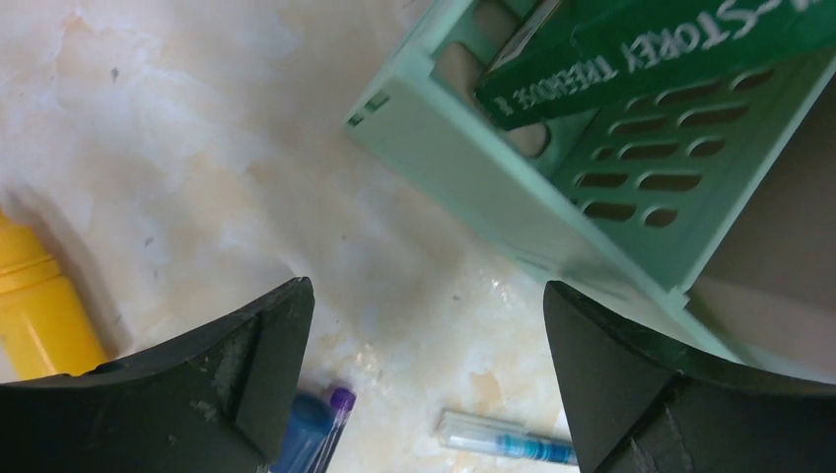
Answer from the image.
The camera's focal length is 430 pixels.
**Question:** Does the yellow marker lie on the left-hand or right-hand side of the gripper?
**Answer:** left

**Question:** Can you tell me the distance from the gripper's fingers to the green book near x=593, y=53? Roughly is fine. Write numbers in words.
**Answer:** nine centimetres

